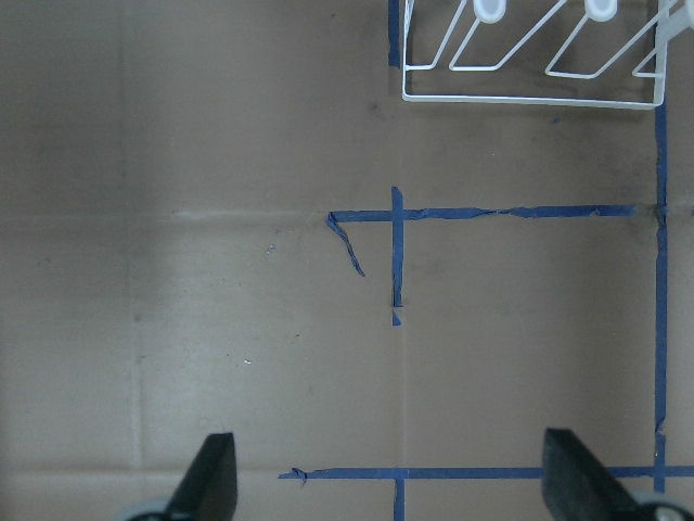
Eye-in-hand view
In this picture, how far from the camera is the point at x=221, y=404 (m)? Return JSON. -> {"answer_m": 0.472}
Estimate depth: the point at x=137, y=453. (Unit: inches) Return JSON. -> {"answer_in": 18.8}
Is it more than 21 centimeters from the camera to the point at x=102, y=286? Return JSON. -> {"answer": true}
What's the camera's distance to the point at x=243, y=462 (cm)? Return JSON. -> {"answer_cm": 47.4}
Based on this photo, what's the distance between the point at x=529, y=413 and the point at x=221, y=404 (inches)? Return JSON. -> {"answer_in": 11.2}
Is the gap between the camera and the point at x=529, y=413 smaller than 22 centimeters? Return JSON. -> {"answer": false}
